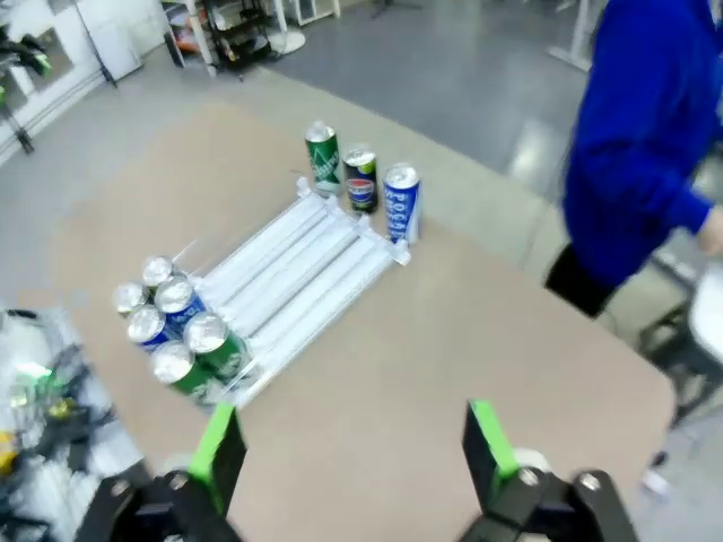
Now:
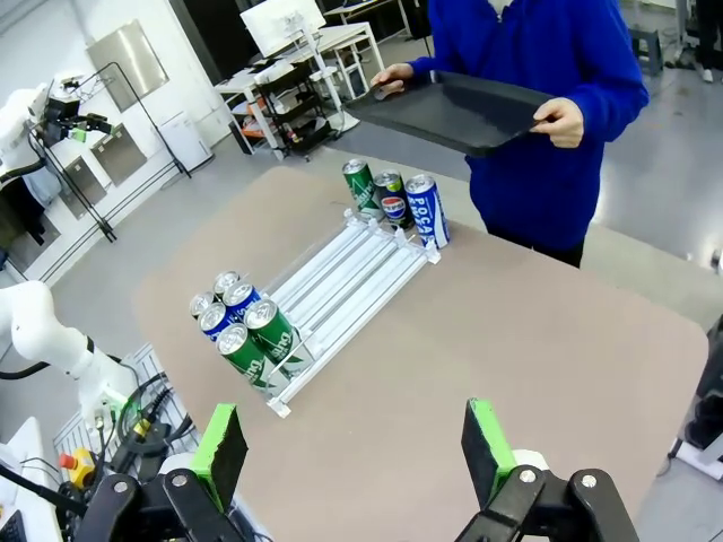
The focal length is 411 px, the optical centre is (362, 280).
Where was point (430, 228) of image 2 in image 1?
[403, 225]
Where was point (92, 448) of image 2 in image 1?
[9, 430]
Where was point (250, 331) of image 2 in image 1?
[196, 356]
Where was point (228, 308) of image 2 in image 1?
[163, 315]
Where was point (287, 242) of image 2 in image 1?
[227, 206]
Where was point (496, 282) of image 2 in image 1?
[471, 300]
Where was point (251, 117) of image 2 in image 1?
[189, 30]
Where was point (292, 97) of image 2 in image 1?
[235, 13]
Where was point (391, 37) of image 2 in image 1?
out of view
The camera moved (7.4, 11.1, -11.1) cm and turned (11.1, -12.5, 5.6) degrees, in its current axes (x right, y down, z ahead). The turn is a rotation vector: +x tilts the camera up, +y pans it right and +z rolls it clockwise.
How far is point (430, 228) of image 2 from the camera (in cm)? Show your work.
Match in image 1: (403, 225)
Lens distortion: small
With the camera's turn undone = (403, 225) rotated by (-11.1, 12.5, -5.6) degrees = (495, 296)
Shift in y = 296 - 228 = 68 px
Pixels from centre = 296 - 280 = 16 px
Depth = (focal length * move down - pixels from centre * move ahead) / shift = (411 * 11.1 - 16 * (-11.1)) / 68 = (4562.1 - (-177.6)) / 68 = 4739.7 / 68 = 69.7 cm
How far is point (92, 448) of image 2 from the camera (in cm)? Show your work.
Match in image 1: (9, 430)
Lens distortion: too large to triangulate
Depth by eye: about 84.3 cm
